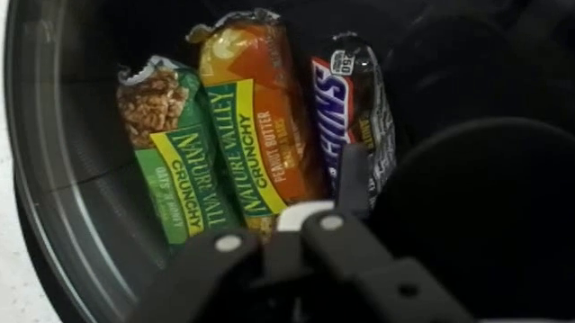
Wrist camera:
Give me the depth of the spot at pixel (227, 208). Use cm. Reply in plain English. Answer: The image puts the spot at pixel (227, 208) at a depth of 32.8 centimetres.
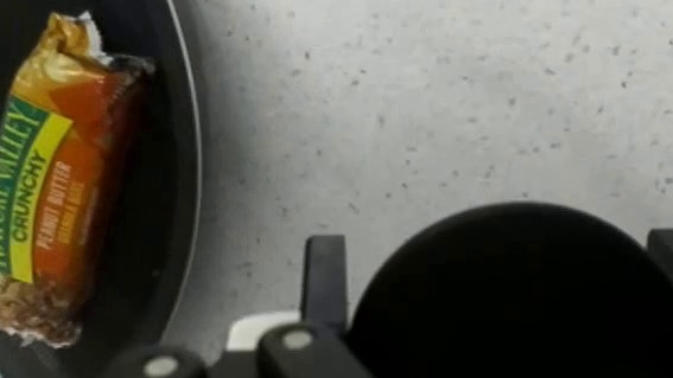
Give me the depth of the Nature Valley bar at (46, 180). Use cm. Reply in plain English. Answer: The image puts the Nature Valley bar at (46, 180) at a depth of 29.6 centimetres.
